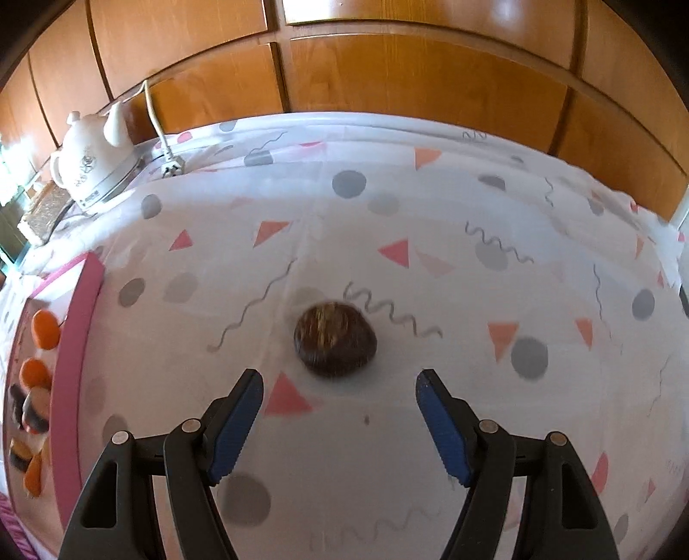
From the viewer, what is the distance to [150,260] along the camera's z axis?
19.4 cm

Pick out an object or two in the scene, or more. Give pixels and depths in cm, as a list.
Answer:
- dark brown round fruit (335, 340): 13.0 cm

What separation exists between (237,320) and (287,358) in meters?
0.043

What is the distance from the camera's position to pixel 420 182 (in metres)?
0.213

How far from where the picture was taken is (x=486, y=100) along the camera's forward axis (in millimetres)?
221

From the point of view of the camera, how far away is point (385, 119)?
0.887 feet

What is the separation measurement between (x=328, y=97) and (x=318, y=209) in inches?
7.88

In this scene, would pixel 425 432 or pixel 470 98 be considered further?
pixel 470 98

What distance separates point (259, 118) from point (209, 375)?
336 millimetres

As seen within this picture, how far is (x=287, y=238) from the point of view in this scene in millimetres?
199

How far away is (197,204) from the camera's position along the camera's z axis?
22.7 cm

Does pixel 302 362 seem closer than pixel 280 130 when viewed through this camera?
Yes

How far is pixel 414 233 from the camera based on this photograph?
0.196 m

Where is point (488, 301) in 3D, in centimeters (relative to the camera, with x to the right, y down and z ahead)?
(10.1, 0.1, 16.0)

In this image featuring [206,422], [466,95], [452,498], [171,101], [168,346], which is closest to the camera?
[206,422]

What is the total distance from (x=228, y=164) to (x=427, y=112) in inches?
9.85

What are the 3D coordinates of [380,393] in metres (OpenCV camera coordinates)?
(0.022, 0.050, 0.134)

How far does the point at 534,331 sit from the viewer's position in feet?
0.470
